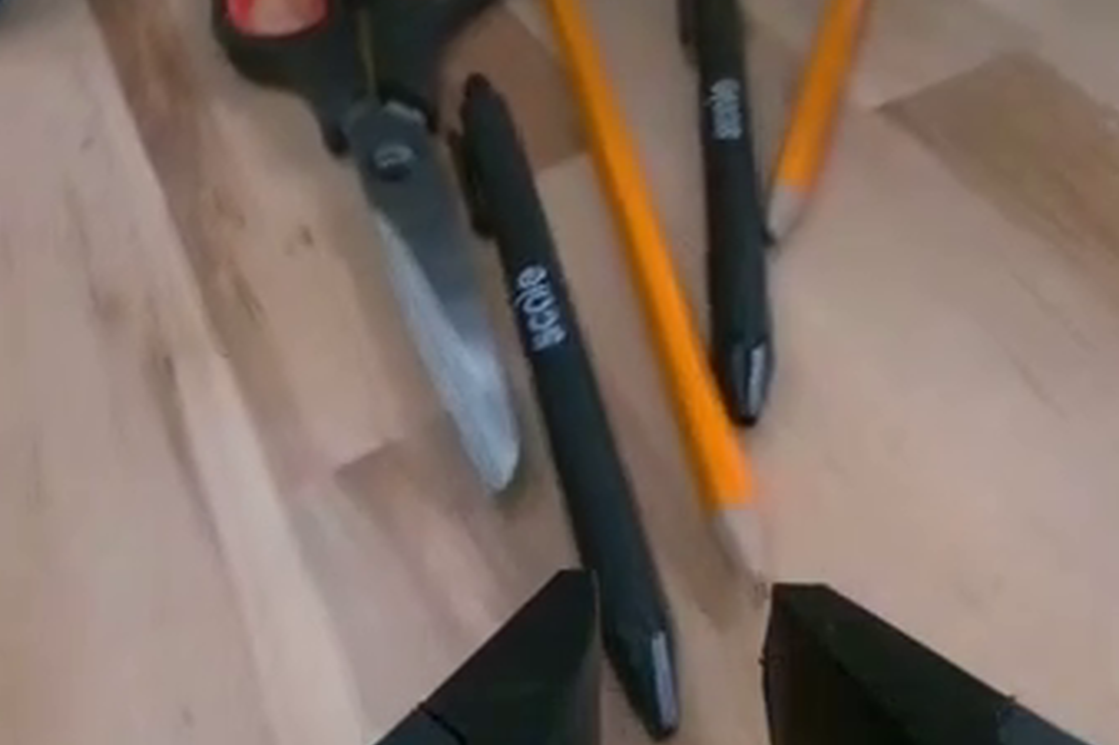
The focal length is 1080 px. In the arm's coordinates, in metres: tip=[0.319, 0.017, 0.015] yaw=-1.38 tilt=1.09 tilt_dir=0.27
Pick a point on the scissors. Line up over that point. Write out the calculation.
Scissors: at (355, 61)
Spot straight below the gripper: (718, 733)
Gap right in the picture ≈ -0.064 m
Gap up in the picture ≈ 0.148 m
Picture right, in the arm's axes = (cos(yaw), sin(yaw)) = (cos(-1.38), sin(-1.38)) = (0.190, -0.982)
Picture up, in the arm's axes = (-sin(yaw), cos(yaw)) = (0.982, 0.190)
Move = gap right · picture right + gap up · picture up = -0.064 · (0.190, -0.982) + 0.148 · (0.982, 0.190) = (0.133, 0.091) m
Target = tip + move = (0.319, 0.017) + (0.133, 0.091) = (0.452, 0.108) m
Length of the move = √(0.133² + 0.091²) = 0.161 m
Lined up before moving (within 0.02 m)? 0.161 ≥ 0.02, so no
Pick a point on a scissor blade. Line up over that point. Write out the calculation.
Scissor blade: at (415, 203)
Spot straight below the gripper: (718, 733)
Gap right in the picture ≈ -0.047 m
Gap up in the picture ≈ 0.101 m
Picture right, in the arm's axes = (cos(yaw), sin(yaw)) = (cos(-1.38), sin(-1.38)) = (0.190, -0.982)
Picture up, in the arm's axes = (-sin(yaw), cos(yaw)) = (0.982, 0.190)
Move = gap right · picture right + gap up · picture up = -0.047 · (0.190, -0.982) + 0.101 · (0.982, 0.190) = (0.090, 0.065) m
Target = tip + move = (0.319, 0.017) + (0.090, 0.065) = (0.409, 0.082) m
Length of the move = √(0.090² + 0.065²) = 0.111 m
Lined up before moving (within 0.02 m)? 0.111 ≥ 0.02, so no
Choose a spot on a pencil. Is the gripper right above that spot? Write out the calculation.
Pencil: at (700, 418)
Spot straight below the gripper: (718, 733)
Gap right in the picture ≈ 0.001 m
Gap up in the picture ≈ 0.048 m
Picture right, in the arm's axes = (cos(yaw), sin(yaw)) = (cos(-1.38), sin(-1.38)) = (0.190, -0.982)
Picture up, in the arm's axes = (-sin(yaw), cos(yaw)) = (0.982, 0.190)
Move = gap right · picture right + gap up · picture up = 0.001 · (0.190, -0.982) + 0.048 · (0.982, 0.190) = (0.047, 0.008) m
Target = tip + move = (0.319, 0.017) + (0.047, 0.008) = (0.366, 0.025) m
Length of the move = √(0.047² + 0.008²) = 0.048 m
Lined up (within 0.02 m)? 0.048 ≥ 0.02, so no
